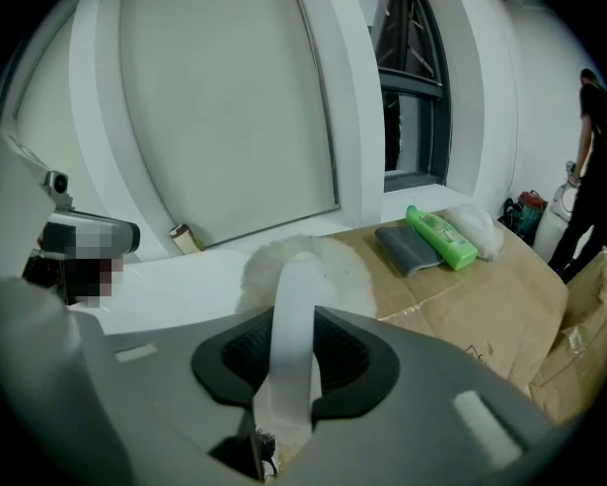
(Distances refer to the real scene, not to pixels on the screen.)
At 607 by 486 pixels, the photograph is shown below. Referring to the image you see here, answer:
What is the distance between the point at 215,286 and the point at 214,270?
0.198 ft

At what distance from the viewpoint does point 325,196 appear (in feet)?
2.17

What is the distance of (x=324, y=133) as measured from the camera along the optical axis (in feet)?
1.65

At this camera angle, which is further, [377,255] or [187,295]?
[187,295]

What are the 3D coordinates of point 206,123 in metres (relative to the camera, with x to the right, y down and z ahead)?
(-0.368, -0.450, 0.408)

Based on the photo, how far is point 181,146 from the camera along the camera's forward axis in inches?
16.97

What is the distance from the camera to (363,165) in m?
0.42

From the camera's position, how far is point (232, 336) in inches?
2.45

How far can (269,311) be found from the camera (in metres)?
0.09

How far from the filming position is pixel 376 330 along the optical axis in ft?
0.22

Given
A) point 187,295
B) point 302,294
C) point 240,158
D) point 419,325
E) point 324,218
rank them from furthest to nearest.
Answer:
point 324,218 > point 240,158 > point 187,295 > point 419,325 > point 302,294

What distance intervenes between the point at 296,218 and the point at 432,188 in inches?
37.18

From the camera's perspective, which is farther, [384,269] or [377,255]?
[377,255]

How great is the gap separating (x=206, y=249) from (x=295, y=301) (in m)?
0.78

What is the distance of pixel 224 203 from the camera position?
61.1 cm

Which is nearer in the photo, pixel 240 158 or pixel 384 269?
pixel 384 269

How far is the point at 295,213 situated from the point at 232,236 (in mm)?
343

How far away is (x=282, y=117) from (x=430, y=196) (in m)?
0.90

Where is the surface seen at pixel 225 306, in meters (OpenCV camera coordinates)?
(-0.226, 0.187, 0.387)

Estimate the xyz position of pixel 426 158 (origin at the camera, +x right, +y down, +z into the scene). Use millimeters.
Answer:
(922, -619, 826)

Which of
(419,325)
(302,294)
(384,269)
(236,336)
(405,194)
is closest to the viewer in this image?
(236,336)

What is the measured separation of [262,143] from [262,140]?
0.01 meters

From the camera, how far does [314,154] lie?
0.55 meters
